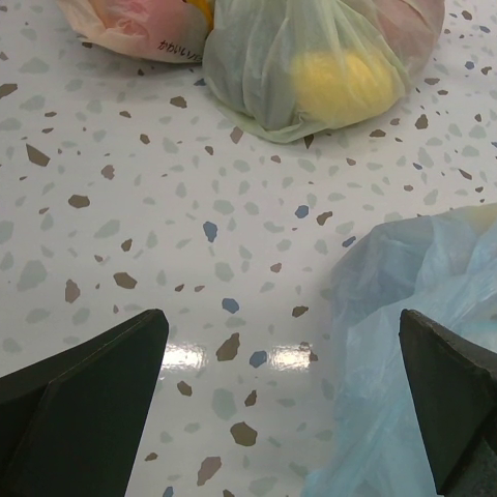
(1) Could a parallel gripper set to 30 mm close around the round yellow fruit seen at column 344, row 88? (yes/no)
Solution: No
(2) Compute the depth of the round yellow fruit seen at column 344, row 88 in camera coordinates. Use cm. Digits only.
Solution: 35.4
